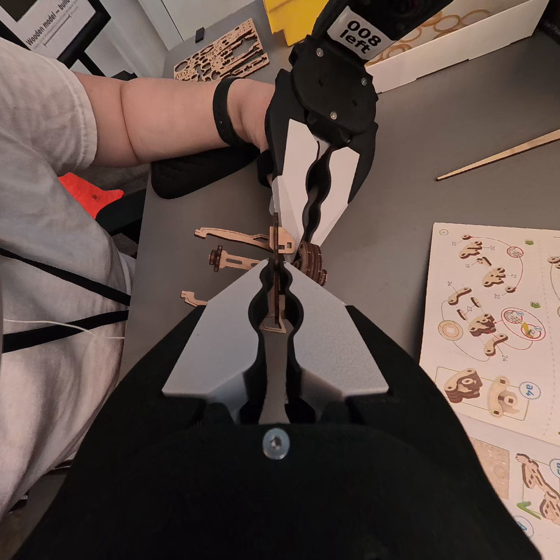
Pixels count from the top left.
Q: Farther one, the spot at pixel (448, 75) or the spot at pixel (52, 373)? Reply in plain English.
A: Between the spot at pixel (448, 75) and the spot at pixel (52, 373), the more distant from the lens is the spot at pixel (448, 75).
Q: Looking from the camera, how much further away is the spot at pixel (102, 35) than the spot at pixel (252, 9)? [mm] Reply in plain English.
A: Measured from the camera, the spot at pixel (102, 35) sits behind the spot at pixel (252, 9) by 1353 mm.
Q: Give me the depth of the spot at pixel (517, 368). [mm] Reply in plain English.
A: Seen from the camera, the spot at pixel (517, 368) lies at a depth of 151 mm.
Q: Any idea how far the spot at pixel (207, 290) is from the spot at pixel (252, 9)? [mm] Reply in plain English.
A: The distance separating the spot at pixel (207, 290) and the spot at pixel (252, 9) is roughly 594 mm.
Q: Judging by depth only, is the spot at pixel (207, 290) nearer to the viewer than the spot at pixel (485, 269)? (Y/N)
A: N
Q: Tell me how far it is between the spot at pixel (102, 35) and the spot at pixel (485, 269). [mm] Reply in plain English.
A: The distance from the spot at pixel (102, 35) to the spot at pixel (485, 269) is 2940 mm.
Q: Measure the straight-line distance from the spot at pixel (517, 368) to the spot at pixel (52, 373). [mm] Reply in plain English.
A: A string stretched from the spot at pixel (517, 368) to the spot at pixel (52, 373) would measure 384 mm.
